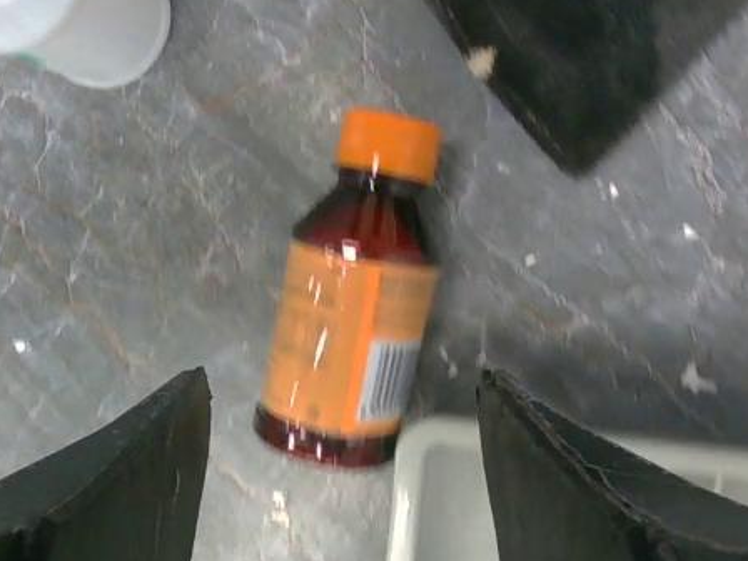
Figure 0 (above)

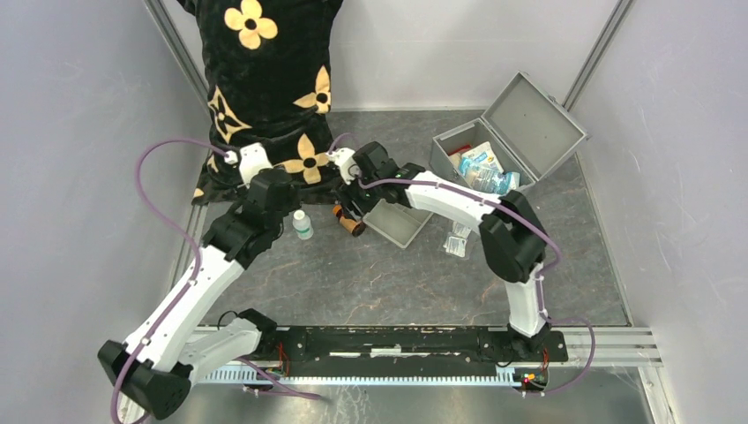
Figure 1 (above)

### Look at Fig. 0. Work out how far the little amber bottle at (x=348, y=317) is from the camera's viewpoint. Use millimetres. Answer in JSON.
{"answer_mm": 193}

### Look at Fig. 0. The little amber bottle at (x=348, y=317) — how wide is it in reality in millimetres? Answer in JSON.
{"answer_mm": 43}

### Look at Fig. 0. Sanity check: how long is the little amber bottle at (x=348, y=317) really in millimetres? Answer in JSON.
{"answer_mm": 98}

